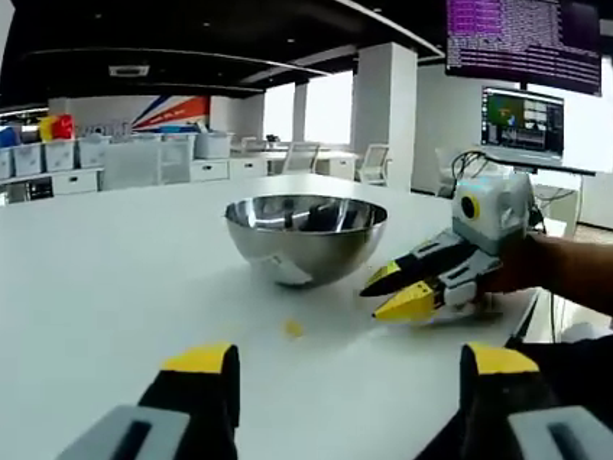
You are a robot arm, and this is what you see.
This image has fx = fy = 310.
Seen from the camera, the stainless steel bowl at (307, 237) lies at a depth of 28.5 centimeters.
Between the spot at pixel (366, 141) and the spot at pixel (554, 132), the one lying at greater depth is the spot at pixel (366, 141).
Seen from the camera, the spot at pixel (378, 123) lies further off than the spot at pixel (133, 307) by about 418.0 centimeters.
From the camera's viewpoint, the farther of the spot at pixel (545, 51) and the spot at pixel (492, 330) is the spot at pixel (545, 51).
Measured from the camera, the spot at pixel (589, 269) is 23.3 centimeters away.
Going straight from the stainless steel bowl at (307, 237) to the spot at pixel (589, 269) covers 32.2 centimeters.
